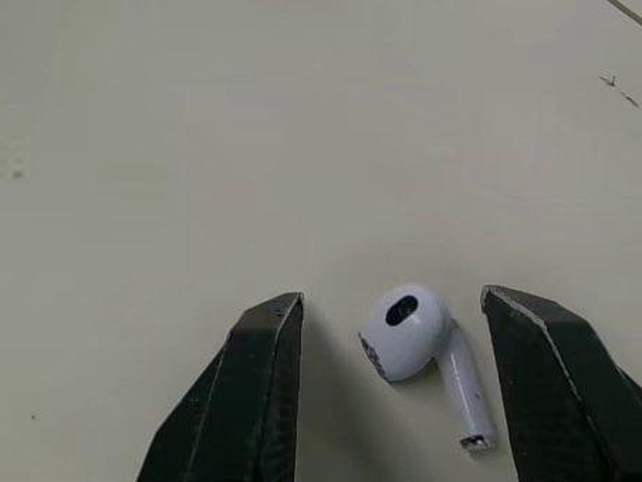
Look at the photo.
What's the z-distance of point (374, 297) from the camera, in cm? 10.4 cm
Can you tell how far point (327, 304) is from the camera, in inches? 4.1 in
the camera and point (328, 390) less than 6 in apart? yep
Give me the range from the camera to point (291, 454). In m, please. 0.078 m
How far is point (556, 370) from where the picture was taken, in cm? 6.7 cm
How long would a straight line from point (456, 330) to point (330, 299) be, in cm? 2.4 cm
